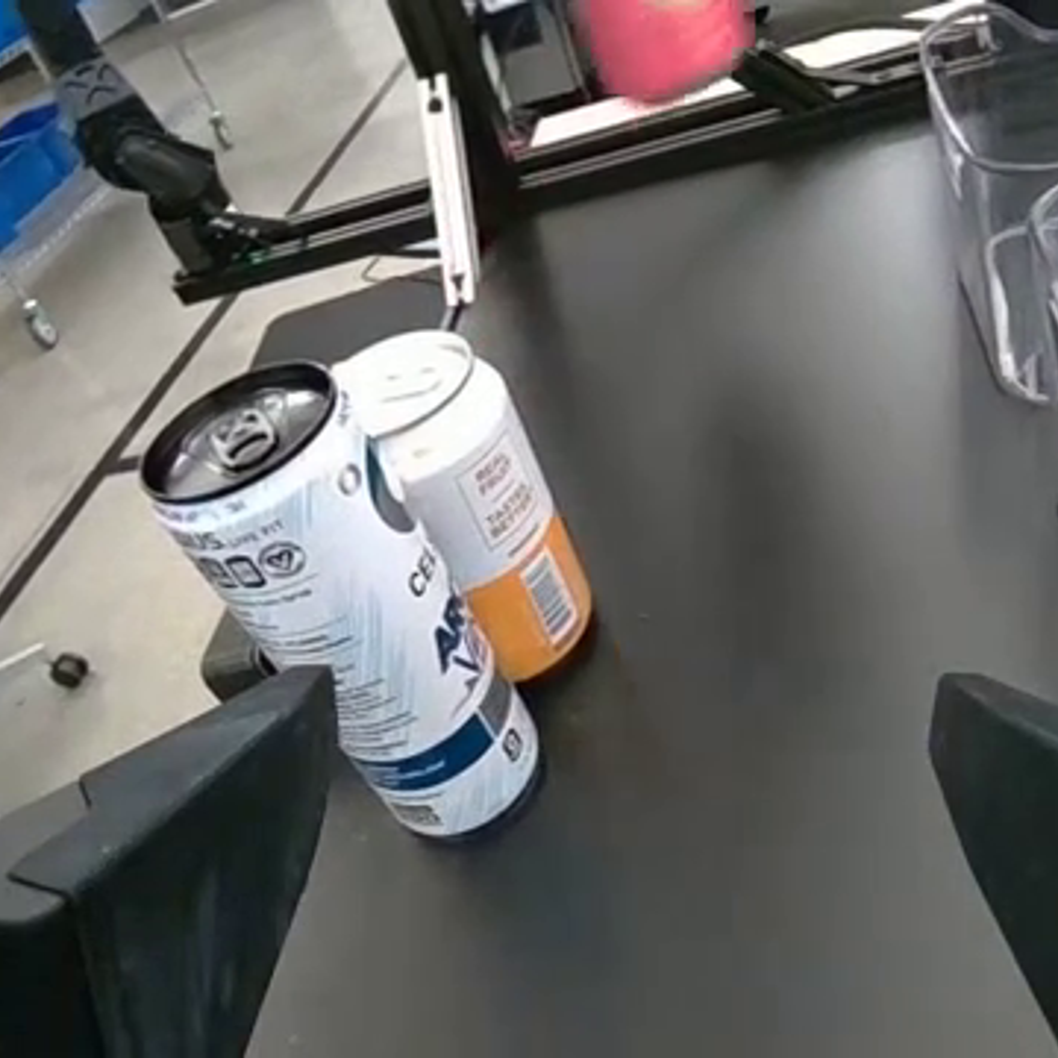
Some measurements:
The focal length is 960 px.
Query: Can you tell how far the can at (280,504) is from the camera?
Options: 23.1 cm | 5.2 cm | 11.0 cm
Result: 23.1 cm
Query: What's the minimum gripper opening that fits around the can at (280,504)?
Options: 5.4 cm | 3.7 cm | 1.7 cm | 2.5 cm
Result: 5.4 cm
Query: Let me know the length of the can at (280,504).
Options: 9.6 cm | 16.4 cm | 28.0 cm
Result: 16.4 cm
